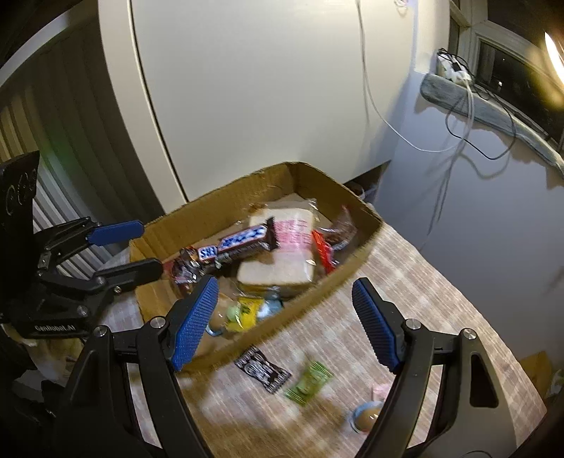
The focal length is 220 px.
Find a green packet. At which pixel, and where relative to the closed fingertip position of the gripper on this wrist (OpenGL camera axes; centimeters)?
(308, 382), offset (2.4, -11.7, -3.9)

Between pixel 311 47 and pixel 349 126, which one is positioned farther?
pixel 349 126

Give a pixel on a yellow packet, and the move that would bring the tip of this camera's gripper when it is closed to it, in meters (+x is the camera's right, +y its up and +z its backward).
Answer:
[246,311], offset (-0.037, -0.052, -0.074)

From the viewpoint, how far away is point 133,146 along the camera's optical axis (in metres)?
0.222

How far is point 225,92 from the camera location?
25.9 cm

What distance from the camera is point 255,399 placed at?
0.515ft

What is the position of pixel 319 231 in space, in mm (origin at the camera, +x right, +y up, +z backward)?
(38, -9, -224)

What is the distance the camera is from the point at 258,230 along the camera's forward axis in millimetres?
223

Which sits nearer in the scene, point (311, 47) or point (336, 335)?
point (336, 335)

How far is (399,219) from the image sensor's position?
0.736m

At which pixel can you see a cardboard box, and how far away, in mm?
[225, 204], 288 mm

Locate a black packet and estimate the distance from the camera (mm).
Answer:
[262, 368], 175 mm

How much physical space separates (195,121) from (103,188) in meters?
0.268

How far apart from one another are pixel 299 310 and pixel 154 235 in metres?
0.197

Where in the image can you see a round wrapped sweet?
(365,417)

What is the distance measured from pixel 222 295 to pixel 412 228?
719 millimetres

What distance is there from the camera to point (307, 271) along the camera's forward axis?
213 mm

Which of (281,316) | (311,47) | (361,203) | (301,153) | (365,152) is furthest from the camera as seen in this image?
(365,152)

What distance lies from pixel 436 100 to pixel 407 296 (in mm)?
523

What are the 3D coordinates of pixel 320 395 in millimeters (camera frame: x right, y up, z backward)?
(36, -167, -160)

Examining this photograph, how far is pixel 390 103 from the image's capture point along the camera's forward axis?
0.466 meters

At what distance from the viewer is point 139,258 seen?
0.730ft
